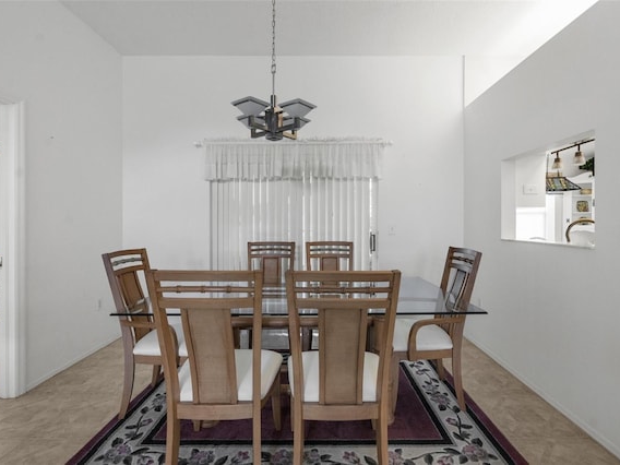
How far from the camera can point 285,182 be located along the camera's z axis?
11.5 ft

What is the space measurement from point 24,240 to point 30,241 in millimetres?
63

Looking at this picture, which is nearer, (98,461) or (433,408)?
(98,461)

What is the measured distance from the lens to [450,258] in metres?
2.34

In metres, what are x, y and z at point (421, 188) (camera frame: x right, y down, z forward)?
(1.24, -0.49, 3.52)

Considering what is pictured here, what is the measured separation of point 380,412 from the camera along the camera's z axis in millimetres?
1377

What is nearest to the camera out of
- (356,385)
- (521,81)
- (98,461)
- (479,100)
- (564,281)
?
(356,385)

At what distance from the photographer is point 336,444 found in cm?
172

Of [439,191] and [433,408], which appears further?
[439,191]

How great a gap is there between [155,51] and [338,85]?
1991 millimetres

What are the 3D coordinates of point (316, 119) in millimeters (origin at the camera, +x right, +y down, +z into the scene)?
(70, -1237, 3513)

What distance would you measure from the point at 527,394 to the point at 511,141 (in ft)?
6.35

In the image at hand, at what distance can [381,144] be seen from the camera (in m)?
3.47

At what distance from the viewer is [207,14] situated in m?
2.82

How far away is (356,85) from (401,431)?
3.22m

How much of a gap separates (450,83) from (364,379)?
333 cm

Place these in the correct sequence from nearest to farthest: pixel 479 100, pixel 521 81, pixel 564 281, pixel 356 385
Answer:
pixel 356 385
pixel 564 281
pixel 521 81
pixel 479 100

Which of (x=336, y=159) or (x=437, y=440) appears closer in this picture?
(x=437, y=440)

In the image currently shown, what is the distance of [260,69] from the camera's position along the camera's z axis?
3540 mm

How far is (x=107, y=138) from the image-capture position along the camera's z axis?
3.35 meters

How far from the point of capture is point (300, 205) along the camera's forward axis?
11.5 ft

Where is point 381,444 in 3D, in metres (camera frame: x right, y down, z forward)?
(0.31, 0.93, 1.40)

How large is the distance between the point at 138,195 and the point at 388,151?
280 cm
